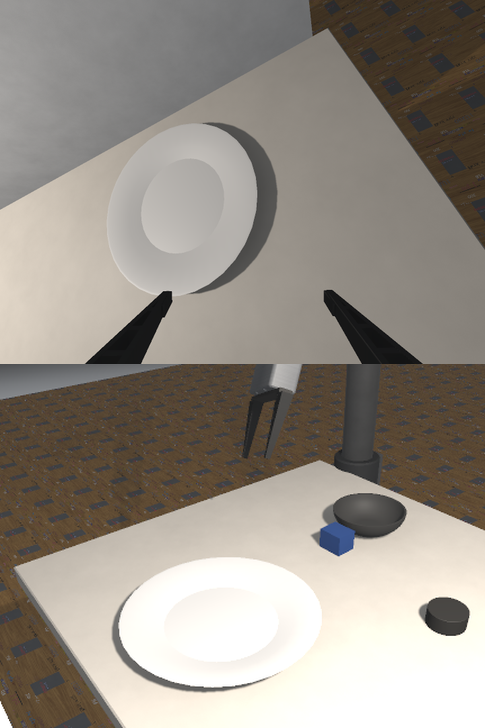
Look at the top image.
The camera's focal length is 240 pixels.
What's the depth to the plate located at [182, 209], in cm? Around 35.4 cm.
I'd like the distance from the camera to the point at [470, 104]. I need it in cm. Around 103.8 cm.
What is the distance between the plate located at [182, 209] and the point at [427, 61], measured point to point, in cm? Around 140.6 cm.
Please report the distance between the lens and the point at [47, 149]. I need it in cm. Around 54.8 cm.
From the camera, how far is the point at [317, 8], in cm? Around 148.2 cm.
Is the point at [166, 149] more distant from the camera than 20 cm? Yes.
